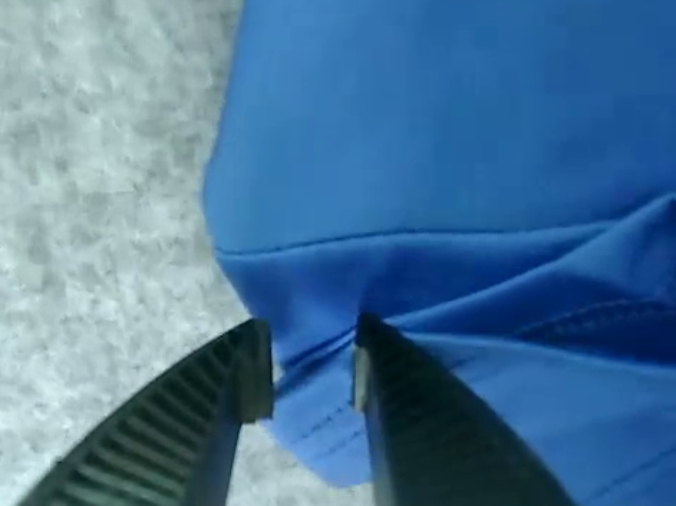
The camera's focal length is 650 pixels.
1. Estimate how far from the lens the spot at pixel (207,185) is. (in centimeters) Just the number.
12.0
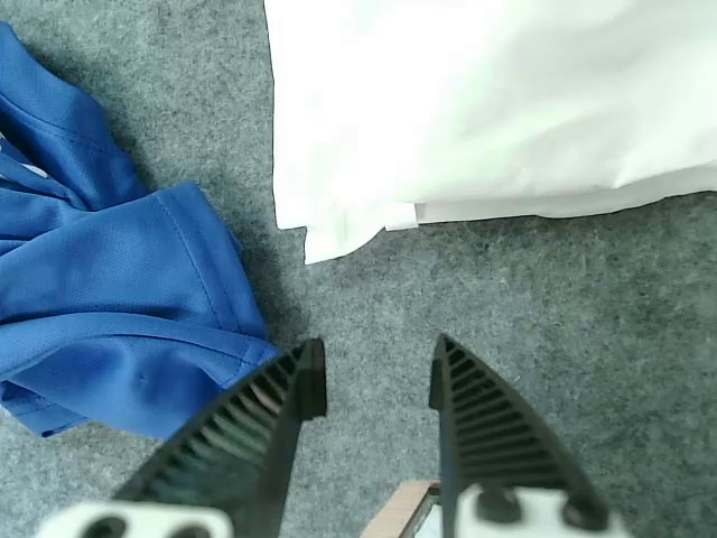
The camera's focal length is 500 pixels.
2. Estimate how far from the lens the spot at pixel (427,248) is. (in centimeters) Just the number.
22.3
